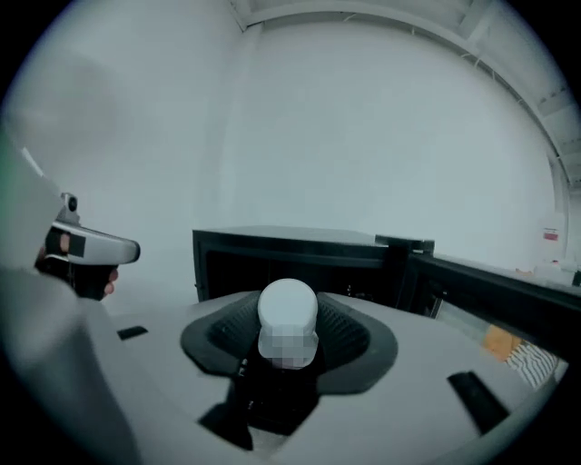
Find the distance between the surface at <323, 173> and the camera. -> 0.510 m
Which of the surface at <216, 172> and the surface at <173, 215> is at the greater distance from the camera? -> the surface at <216, 172>
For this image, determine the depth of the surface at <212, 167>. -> 0.543 m
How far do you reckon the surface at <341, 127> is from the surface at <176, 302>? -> 1.042 m
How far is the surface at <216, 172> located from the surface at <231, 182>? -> 0.079 m
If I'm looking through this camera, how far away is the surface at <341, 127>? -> 0.478 m
